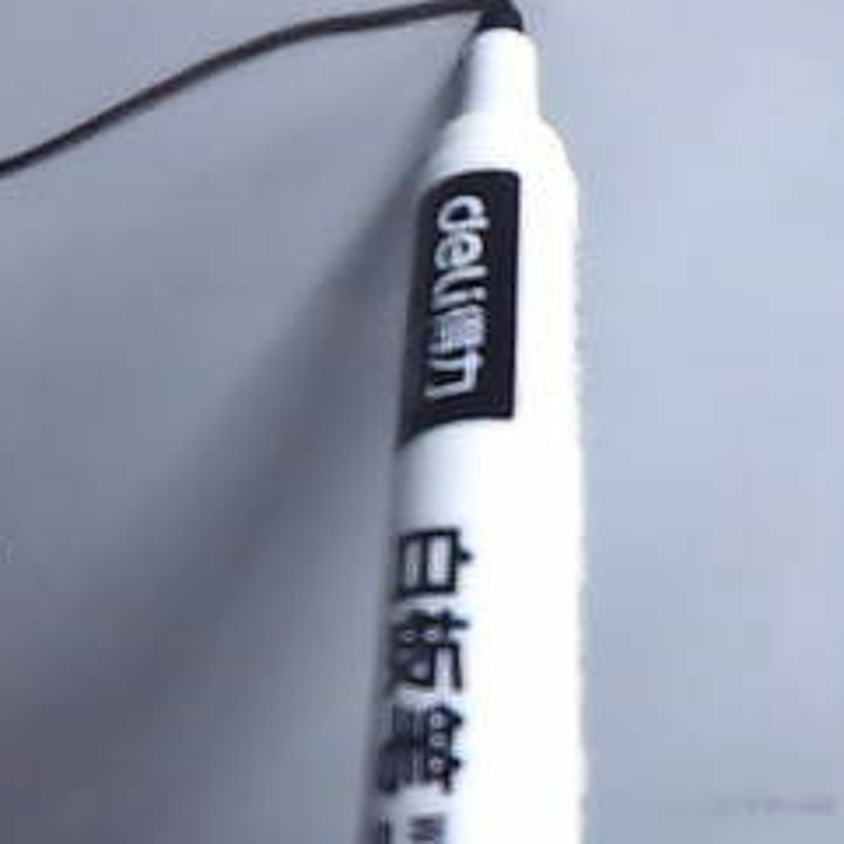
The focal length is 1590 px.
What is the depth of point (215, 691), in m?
0.228
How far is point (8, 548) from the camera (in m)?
0.217
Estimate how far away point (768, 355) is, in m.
0.185
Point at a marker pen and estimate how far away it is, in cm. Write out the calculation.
Pixel: (474, 667)
Opposite edges: (381, 654), (584, 672)
Span in pixels = sqrt((584 - 381)^2 + (672 - 654)^2) = 204 px
Real span: about 1.5 cm
Depth = focal length * real span / span in pixels = 1590 * 1.5 / 204 = 11.7 cm
